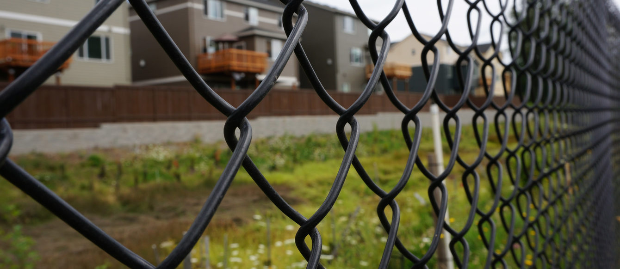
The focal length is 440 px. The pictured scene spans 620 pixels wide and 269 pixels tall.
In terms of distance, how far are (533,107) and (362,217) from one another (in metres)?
3.67

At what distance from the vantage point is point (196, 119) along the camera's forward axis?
30.4 feet

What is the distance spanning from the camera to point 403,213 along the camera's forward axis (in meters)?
4.57

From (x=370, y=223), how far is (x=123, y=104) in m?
6.37

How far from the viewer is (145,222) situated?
5.36m

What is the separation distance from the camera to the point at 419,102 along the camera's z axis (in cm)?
43

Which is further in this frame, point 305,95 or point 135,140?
point 305,95

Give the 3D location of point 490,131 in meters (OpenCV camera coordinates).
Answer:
(2.95, -0.05, 7.18)

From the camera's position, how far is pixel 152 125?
28.5ft

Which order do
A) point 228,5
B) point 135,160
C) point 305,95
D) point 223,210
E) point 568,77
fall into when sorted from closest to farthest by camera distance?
point 568,77 < point 223,210 < point 135,160 < point 305,95 < point 228,5

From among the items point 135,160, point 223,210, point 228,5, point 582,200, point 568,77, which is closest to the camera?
point 568,77

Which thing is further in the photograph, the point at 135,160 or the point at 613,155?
the point at 135,160

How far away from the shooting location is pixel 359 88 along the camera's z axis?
12922 millimetres

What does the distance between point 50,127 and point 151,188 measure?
7.92 feet

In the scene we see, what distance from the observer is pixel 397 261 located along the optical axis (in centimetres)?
254

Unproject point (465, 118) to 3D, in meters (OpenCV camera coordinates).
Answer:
(3.83, -0.40, 10.79)

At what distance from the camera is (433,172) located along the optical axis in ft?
7.70

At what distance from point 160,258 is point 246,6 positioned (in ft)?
37.5

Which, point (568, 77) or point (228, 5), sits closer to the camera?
point (568, 77)

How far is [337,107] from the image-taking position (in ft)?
1.09

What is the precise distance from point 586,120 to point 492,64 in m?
0.90

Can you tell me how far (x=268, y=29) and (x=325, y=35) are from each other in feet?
41.7

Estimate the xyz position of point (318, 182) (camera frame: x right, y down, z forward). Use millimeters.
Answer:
(132, 788, 7152)
